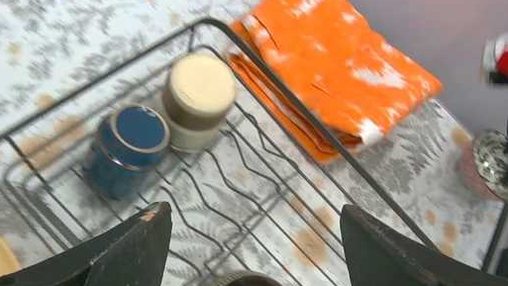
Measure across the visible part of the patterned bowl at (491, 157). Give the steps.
Physical size ~ 10.3 cm
Edges: (474, 138), (504, 200)
Apparent size = sqrt((504 - 474)**2 + (200 - 138)**2) = 69 px
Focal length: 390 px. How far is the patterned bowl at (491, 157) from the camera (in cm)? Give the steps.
Distance from the camera = focal length * physical size / apparent size = 390 * 10.3 / 69 = 58.2 cm
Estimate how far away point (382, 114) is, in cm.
48.0
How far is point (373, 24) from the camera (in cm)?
68.5
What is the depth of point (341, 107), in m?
0.473
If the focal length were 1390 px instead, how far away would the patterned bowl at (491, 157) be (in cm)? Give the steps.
Distance from the camera = focal length * physical size / apparent size = 1390 * 10.3 / 69 = 207.5 cm
